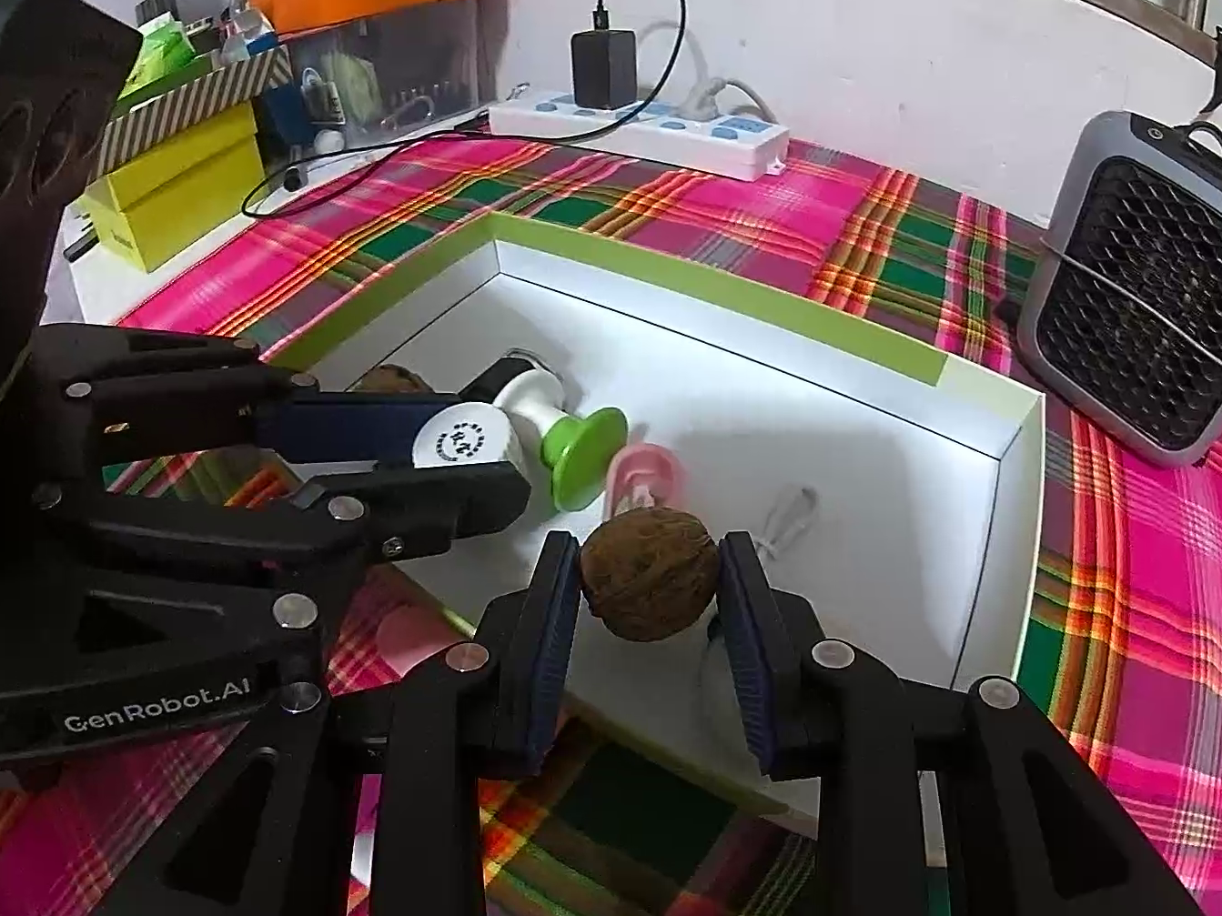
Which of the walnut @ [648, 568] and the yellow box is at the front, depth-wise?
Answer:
the walnut
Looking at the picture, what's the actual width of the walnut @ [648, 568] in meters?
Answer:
About 0.027 meters.
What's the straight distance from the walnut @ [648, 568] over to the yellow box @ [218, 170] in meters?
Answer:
Straight line: 0.493 meters.
